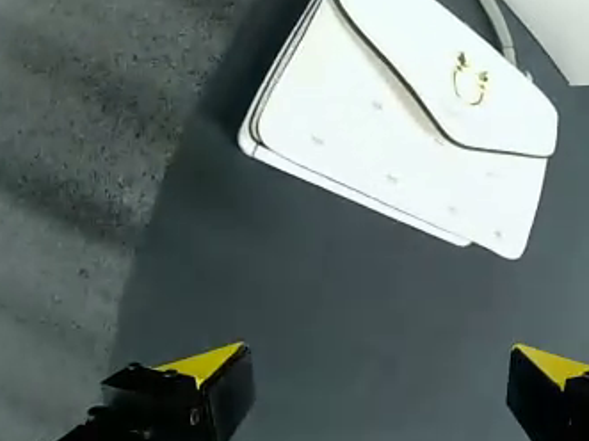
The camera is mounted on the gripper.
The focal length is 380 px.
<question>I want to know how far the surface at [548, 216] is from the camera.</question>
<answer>~317 mm.</answer>
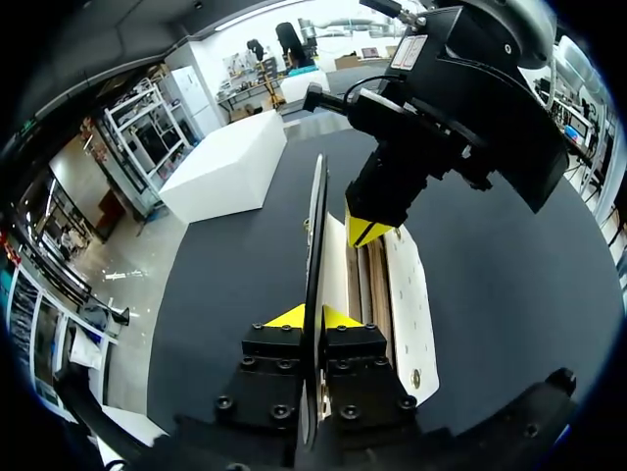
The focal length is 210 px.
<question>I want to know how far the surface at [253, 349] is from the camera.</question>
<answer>~75 mm.</answer>
